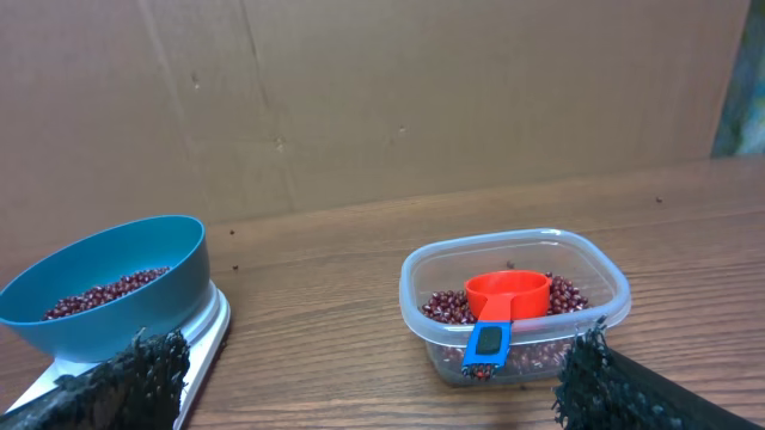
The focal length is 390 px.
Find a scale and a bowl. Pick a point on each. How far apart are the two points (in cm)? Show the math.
Scale: pixel (206, 326), depth ≈ 36.0 cm
Bowl: pixel (543, 250), depth ≈ 33.8 cm
Gap in the image plane ≈ 31.3 cm
Depth gap = 36.0 − 33.8 = 2.2 cm
Straight-line distance = √(gap in the image plane² + depth gap²) = √(31.3² + 2.2²) = 31.4 cm
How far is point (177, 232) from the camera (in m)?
0.419
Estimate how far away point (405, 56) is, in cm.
53.9
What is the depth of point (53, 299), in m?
0.365
